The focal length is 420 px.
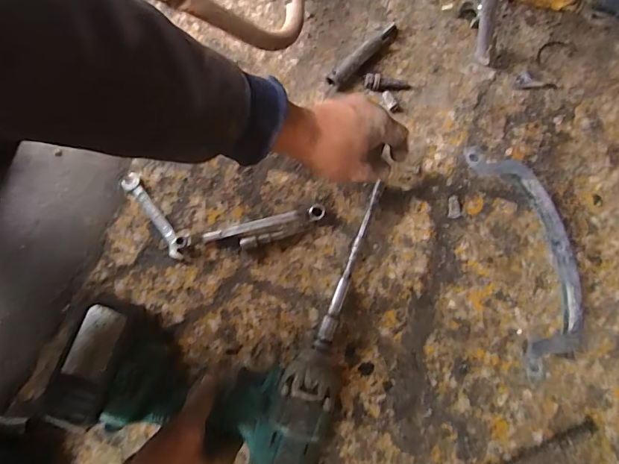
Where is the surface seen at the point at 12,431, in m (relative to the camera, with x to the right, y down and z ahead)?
(-0.289, 0.194, 0.408)

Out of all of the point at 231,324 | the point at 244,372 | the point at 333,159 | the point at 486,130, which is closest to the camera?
the point at 333,159

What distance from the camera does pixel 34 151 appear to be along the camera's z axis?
0.489 metres

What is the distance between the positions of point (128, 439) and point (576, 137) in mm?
607

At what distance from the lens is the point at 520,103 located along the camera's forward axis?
0.517 meters

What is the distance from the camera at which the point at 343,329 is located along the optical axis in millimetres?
453

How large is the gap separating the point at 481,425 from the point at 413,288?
15.3 cm

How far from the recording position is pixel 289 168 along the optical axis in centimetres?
49.4

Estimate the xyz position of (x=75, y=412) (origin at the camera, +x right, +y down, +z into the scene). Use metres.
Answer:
(-0.202, 0.156, 0.363)

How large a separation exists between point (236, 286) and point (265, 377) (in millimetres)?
106

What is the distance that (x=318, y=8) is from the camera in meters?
0.547

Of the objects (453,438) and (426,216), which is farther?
(426,216)

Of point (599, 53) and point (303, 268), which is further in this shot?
point (599, 53)

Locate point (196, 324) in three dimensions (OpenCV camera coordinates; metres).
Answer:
(-0.122, 0.100, 0.453)

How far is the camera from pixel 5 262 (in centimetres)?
47.1

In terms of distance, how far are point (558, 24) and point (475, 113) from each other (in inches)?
6.83

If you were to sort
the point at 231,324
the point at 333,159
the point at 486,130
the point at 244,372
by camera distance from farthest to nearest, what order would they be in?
the point at 486,130 > the point at 231,324 > the point at 244,372 > the point at 333,159

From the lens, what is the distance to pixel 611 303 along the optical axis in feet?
1.504

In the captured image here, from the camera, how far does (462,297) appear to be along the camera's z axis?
46.1cm

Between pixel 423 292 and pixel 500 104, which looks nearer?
pixel 423 292

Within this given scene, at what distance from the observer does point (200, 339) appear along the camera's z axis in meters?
0.449

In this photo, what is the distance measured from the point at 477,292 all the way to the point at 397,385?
0.134 meters

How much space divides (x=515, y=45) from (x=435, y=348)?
394mm
